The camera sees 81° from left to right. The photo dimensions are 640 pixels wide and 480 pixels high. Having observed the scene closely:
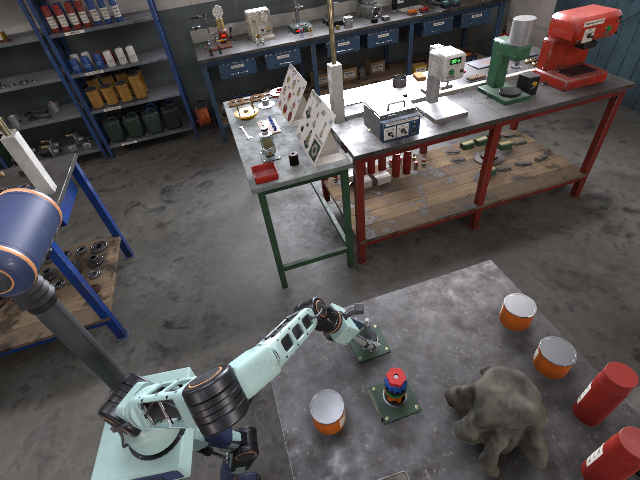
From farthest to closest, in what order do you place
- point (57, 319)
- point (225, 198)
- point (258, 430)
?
1. point (225, 198)
2. point (258, 430)
3. point (57, 319)

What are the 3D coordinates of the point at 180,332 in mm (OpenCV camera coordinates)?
(-900, 597, 2426)

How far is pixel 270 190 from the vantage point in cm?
207.0

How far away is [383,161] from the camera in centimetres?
306.0

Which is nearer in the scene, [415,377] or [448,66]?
[415,377]

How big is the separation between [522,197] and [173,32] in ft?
12.67

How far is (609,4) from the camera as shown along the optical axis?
3.78m

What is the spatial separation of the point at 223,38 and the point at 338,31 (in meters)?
1.20

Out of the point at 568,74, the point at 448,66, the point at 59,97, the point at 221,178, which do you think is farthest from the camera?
the point at 59,97

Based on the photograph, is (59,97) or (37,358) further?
(59,97)

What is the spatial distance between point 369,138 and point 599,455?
177.2cm

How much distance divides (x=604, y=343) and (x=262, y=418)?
1.91m

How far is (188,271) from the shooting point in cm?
282.8

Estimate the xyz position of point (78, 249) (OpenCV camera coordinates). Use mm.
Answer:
(-1777, 70, 2766)

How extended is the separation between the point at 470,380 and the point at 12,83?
183.85 inches

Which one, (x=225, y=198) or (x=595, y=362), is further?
(x=225, y=198)

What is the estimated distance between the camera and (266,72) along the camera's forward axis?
462.3 cm

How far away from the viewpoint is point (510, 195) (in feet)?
8.98

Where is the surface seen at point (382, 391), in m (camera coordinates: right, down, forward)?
(0.178, 0.430, 1.068)

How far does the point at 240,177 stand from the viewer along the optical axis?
3.72 meters

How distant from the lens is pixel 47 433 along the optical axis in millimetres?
2030

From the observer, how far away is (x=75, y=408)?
211.8 centimetres

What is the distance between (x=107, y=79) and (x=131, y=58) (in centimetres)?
41.7
